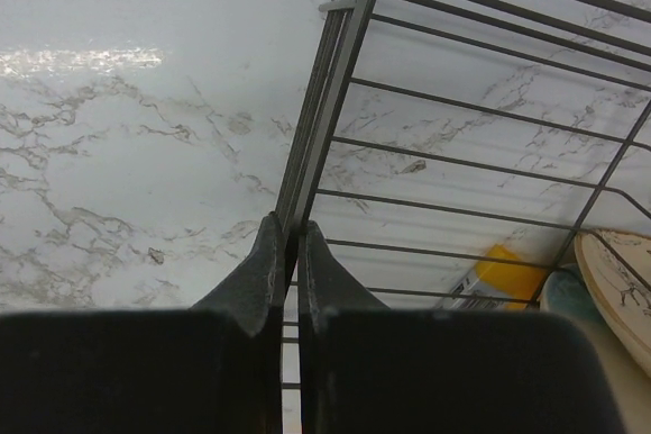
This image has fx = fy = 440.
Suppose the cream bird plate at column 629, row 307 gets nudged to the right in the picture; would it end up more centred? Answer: no
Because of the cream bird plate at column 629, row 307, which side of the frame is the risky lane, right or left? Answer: right
